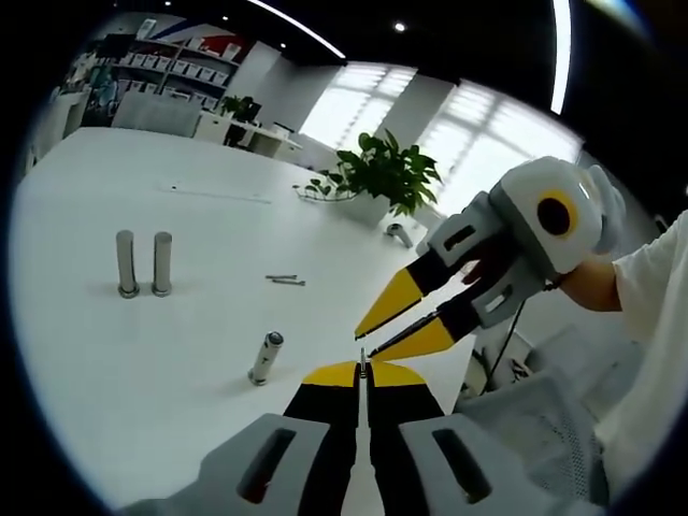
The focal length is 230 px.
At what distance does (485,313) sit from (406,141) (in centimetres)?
282.9

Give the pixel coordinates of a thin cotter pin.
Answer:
(362, 356)

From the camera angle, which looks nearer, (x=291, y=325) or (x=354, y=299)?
(x=291, y=325)

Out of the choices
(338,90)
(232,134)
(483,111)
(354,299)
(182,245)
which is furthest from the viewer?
(338,90)

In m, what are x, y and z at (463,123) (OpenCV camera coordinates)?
(1.213, -1.614, 2.077)

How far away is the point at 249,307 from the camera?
0.234 m

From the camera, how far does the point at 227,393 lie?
14.0cm

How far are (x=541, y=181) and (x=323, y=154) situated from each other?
12.032 feet

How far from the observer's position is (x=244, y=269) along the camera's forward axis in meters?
0.283

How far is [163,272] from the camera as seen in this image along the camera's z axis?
6.25 inches

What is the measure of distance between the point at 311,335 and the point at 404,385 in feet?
0.629

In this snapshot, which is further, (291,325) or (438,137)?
(438,137)

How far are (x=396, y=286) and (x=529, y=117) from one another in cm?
289.6

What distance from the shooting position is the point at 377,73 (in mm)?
2771

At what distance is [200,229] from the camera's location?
28.8cm

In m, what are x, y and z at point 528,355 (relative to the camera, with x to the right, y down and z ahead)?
(1.217, 0.670, 1.202)

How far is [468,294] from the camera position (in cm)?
12.6

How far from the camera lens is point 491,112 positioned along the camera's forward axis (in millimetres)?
1866
